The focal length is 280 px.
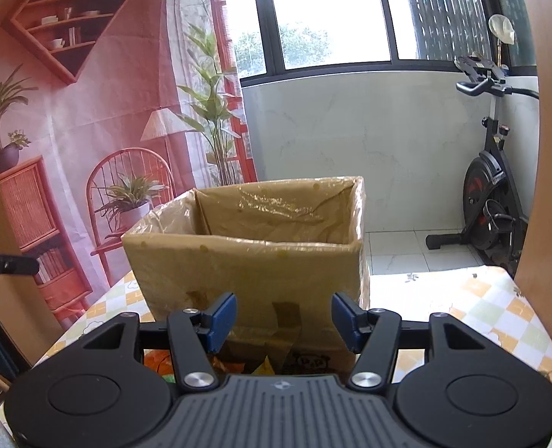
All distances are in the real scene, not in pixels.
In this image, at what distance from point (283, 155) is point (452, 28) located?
1463 mm

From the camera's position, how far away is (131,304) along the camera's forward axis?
0.537 metres

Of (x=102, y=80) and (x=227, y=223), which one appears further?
(x=102, y=80)

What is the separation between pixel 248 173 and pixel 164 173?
0.554 meters

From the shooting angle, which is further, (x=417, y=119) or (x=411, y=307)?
(x=417, y=119)

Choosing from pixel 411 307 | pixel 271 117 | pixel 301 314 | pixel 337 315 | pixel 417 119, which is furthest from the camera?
pixel 271 117

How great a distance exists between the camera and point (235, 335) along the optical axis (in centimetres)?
33.6

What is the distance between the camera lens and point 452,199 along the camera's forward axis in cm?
151.5

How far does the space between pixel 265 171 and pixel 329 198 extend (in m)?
1.467

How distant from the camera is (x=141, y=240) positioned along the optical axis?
32.5cm

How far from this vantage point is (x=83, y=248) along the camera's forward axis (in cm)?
97.4

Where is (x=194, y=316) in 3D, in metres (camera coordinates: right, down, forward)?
(-0.029, 0.032, 0.094)

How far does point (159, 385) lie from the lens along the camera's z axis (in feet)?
0.170

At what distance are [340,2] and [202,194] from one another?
5.610 ft

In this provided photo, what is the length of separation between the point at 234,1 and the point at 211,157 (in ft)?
4.239

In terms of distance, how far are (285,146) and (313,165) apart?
0.207 m

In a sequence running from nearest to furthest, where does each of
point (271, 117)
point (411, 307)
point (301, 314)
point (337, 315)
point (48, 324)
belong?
point (337, 315), point (301, 314), point (411, 307), point (48, 324), point (271, 117)

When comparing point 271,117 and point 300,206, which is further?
point 271,117

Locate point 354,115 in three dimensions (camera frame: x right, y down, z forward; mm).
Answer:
(444, -620, 1516)

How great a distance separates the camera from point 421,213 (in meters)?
1.630

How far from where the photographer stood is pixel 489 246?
1122mm

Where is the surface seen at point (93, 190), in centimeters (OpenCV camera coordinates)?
(-73.6, -13.8, 98.4)

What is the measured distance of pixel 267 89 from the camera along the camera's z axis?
5.258 feet
